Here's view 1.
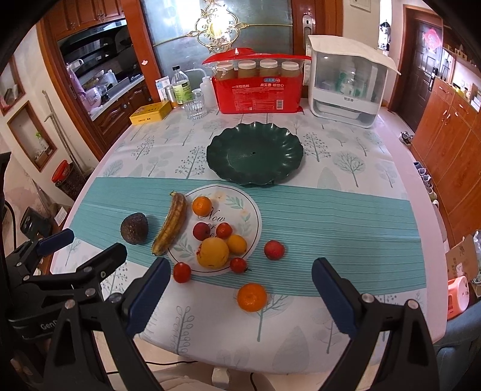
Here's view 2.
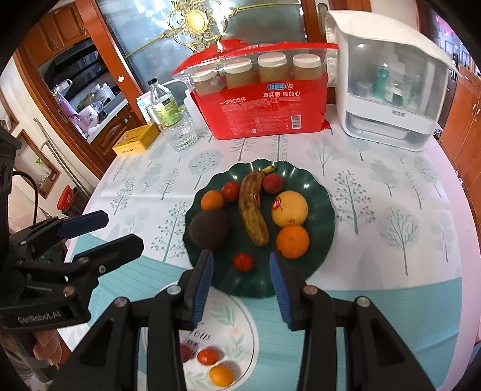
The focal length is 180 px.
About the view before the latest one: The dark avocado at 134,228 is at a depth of 31.8 cm.
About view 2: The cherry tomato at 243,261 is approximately 3.0 cm in width.
